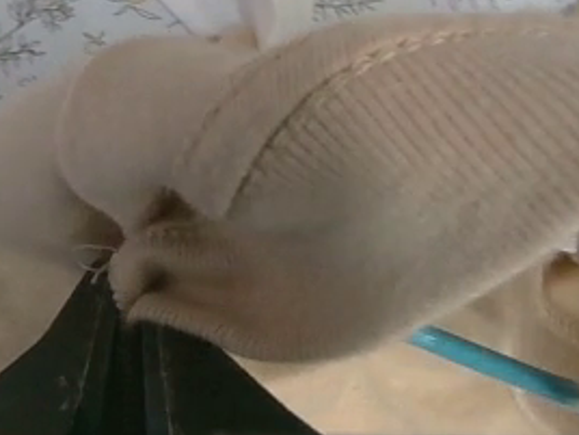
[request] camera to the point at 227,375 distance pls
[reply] around 9.7 cm
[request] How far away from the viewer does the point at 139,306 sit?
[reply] around 11.8 cm
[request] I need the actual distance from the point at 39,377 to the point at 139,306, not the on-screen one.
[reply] around 2.7 cm
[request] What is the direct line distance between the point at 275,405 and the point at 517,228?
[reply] around 3.3 cm
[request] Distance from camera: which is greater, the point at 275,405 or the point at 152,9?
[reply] the point at 152,9
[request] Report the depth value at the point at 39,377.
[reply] around 9.2 cm
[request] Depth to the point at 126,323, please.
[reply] around 11.7 cm
